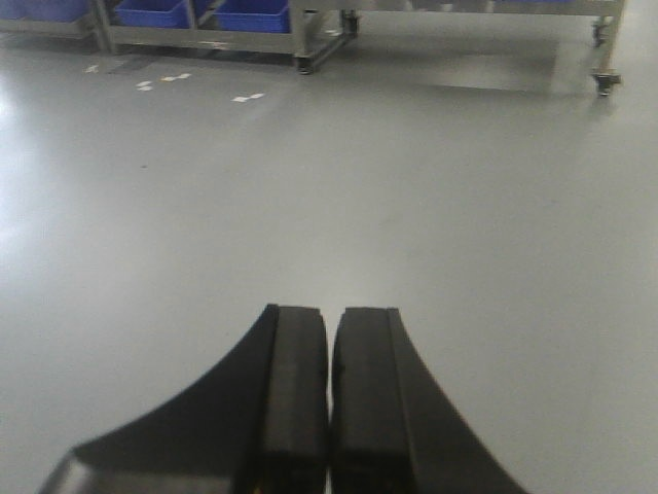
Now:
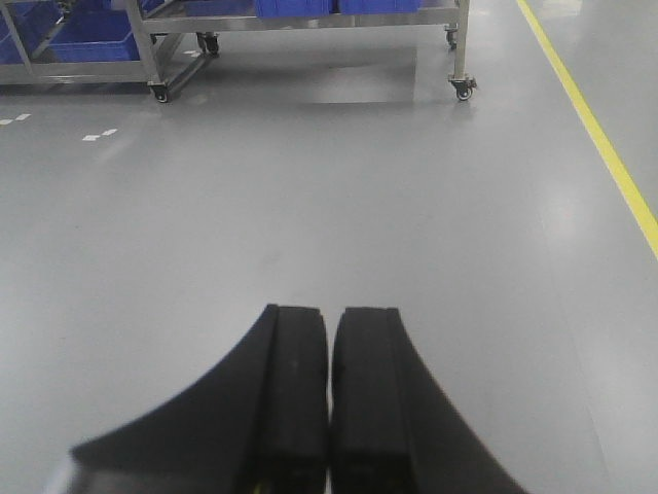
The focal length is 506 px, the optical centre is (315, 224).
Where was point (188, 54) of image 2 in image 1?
[329, 33]
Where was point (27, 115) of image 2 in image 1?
[187, 75]
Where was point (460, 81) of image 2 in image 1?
[603, 76]
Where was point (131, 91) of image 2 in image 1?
[275, 61]
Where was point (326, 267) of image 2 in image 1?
[436, 233]
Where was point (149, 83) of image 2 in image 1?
[295, 55]
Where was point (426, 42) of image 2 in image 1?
[569, 36]
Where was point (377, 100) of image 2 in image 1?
[512, 88]
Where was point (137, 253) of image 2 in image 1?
[267, 198]
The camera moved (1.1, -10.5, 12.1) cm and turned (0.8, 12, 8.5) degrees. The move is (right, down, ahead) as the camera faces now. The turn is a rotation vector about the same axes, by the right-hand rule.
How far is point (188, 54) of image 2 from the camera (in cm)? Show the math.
Same point in image 1: (329, 33)
Lens distortion: small
Without the rotation = (329, 33) rotated by (-0.8, -12, -8.5) degrees = (194, 45)
Disparity in y = 45 - 54 = -9 px, too small to triangulate
Estimated depth ≈ 302.8 cm
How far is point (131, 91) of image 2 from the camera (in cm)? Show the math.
Same point in image 1: (275, 61)
Lens distortion: small
Without the rotation = (275, 61) rotated by (-0.8, -12, -8.5) degrees = (141, 78)
Disparity in y = 78 - 91 = -13 px
Pixels from centre = 78 - 224 = -146 px
Depth = (focal length × move down - pixels from centre × move ahead) / disparity = (506 × (-10.5) - (-146) × 12.1) / (-13) = (-5313 - (-1766.6)) / (-13) = -3546.4 / (-13) = 272.8 cm
